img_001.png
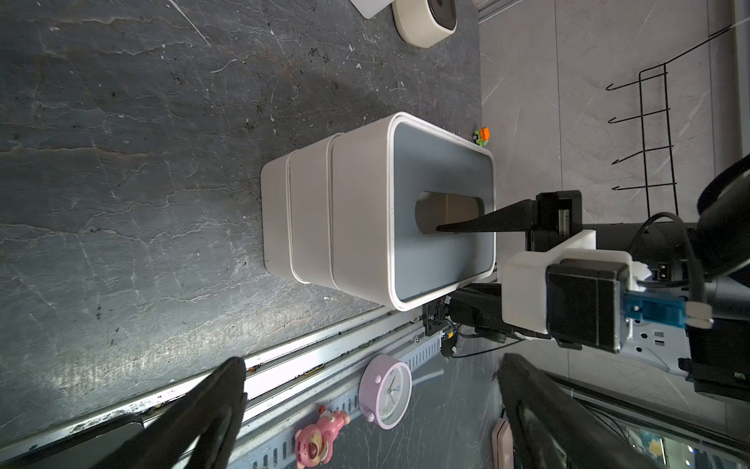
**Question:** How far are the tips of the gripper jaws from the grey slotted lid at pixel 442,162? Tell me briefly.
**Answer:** 158mm from the fingertips.

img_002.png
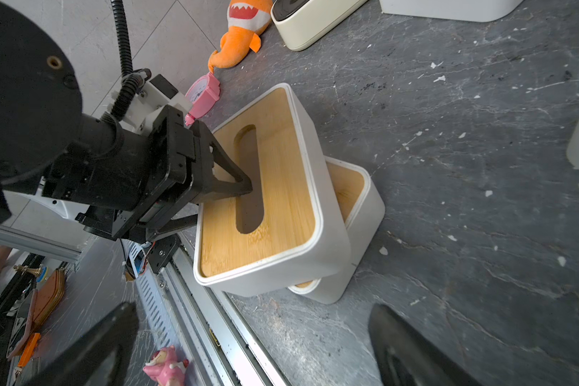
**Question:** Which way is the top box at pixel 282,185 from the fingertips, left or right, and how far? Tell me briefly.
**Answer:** Approximately 19mm to the right.

